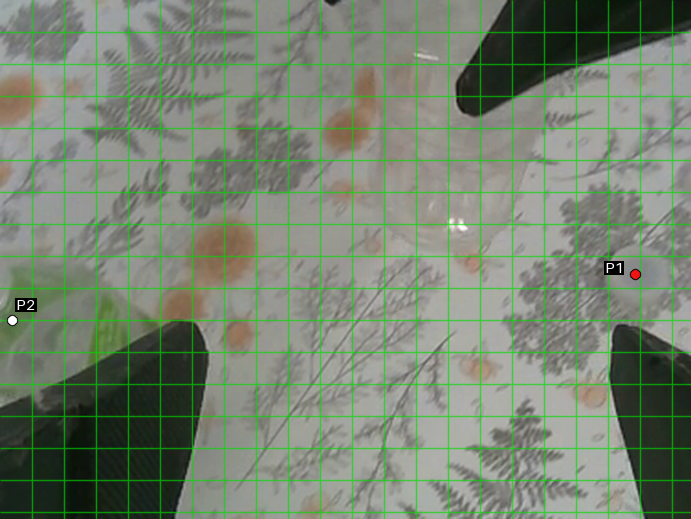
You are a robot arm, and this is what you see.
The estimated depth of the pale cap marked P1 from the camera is fifteen inches.
